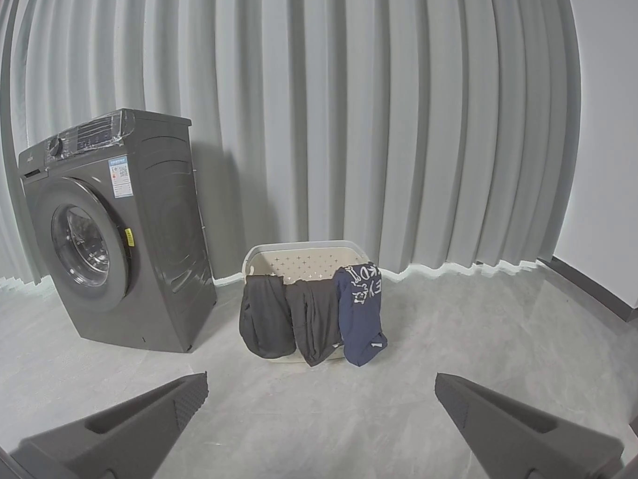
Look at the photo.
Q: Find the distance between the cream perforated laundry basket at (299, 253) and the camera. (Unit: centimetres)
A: Its depth is about 89.2 centimetres.
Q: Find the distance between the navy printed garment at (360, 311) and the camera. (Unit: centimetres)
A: Its depth is about 64.1 centimetres.
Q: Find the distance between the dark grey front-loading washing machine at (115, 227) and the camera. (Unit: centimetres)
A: Its depth is about 56.9 centimetres.
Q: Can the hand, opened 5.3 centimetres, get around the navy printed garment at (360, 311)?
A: no
